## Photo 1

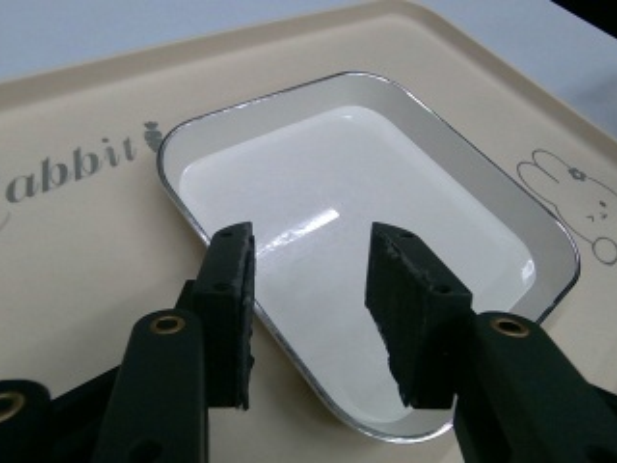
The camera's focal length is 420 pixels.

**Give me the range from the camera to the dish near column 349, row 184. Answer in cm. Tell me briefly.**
21.6 centimeters or so.

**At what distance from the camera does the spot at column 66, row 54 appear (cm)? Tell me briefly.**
Roughly 22.2 centimeters from the viewpoint.

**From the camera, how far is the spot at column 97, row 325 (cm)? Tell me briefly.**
Maybe 14.1 centimeters.

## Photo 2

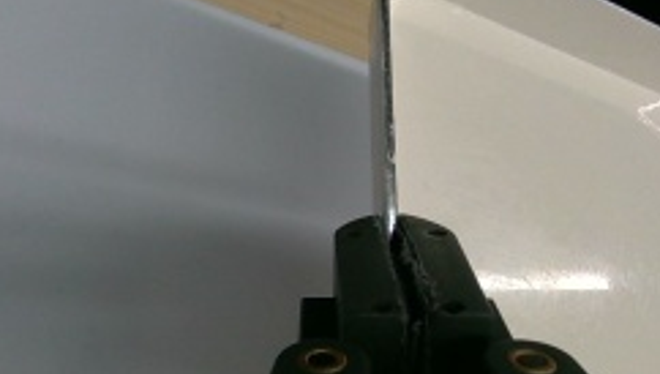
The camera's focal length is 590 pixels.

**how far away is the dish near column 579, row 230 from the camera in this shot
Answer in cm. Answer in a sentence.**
The depth is 18.1 centimeters.

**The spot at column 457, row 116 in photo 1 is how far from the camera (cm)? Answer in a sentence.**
That's 27.8 centimeters.

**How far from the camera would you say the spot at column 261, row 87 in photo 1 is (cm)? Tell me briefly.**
24.2 centimeters or so.

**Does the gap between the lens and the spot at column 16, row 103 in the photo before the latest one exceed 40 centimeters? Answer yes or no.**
No.

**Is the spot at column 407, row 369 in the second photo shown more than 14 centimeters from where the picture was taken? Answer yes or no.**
No.

